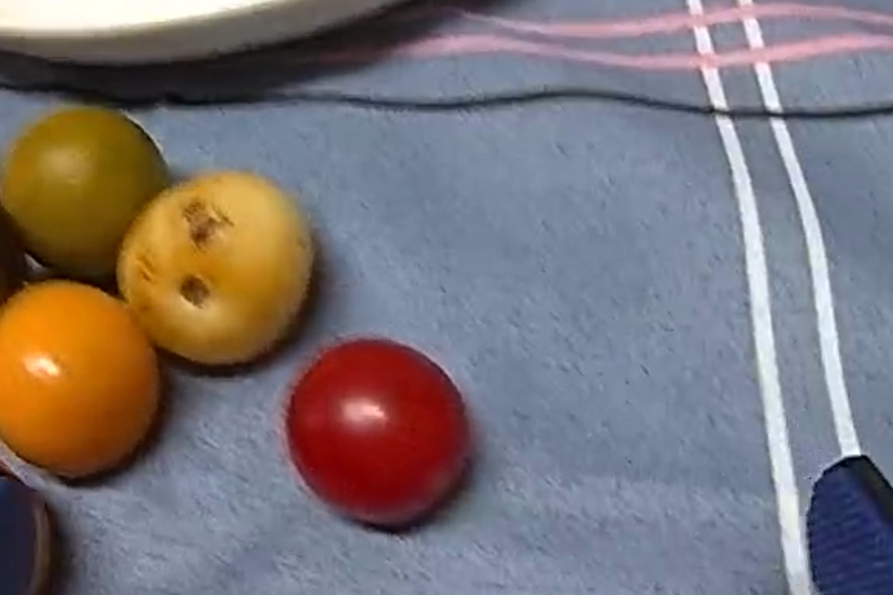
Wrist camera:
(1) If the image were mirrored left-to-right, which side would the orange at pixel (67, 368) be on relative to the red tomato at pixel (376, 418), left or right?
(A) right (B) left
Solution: A
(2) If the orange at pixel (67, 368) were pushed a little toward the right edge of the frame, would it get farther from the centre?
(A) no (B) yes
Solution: A
